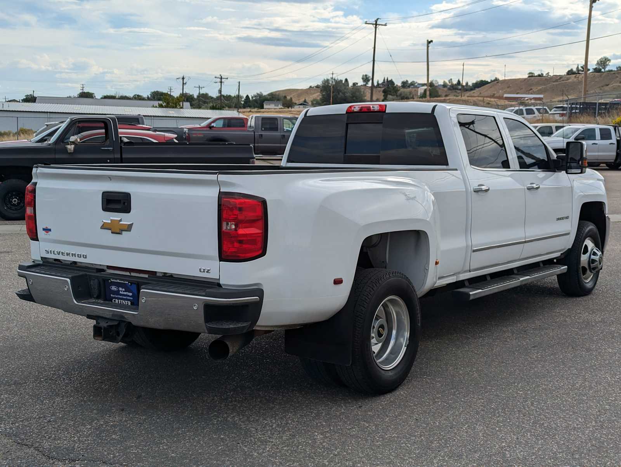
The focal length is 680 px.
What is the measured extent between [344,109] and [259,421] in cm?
311

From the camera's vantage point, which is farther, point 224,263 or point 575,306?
point 575,306

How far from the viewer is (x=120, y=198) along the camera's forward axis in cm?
418

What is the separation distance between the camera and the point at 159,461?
142 inches

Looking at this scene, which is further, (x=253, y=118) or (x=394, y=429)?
(x=253, y=118)

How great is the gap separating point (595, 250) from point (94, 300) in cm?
559

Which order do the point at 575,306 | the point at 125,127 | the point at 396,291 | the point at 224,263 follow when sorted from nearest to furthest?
1. the point at 224,263
2. the point at 396,291
3. the point at 575,306
4. the point at 125,127

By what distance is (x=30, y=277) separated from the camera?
453cm

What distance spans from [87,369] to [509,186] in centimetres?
383

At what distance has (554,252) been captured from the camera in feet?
22.8

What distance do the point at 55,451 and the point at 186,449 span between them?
71 cm

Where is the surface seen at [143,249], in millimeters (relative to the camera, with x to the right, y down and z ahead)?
(-1003, 96, 4105)

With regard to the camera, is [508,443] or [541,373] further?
[541,373]

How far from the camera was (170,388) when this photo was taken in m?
4.73

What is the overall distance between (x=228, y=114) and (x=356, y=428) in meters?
67.8

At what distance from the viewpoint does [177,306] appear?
386 cm

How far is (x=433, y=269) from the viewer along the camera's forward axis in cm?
512

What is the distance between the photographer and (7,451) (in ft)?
12.3

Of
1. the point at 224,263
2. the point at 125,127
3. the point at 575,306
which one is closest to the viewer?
the point at 224,263

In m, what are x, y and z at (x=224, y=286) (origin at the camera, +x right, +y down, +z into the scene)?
(-0.49, 0.30, 3.84)

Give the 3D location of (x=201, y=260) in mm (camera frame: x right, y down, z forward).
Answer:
(-620, 152, 3883)

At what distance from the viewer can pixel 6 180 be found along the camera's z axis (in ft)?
45.8

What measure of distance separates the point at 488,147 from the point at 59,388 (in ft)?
13.2
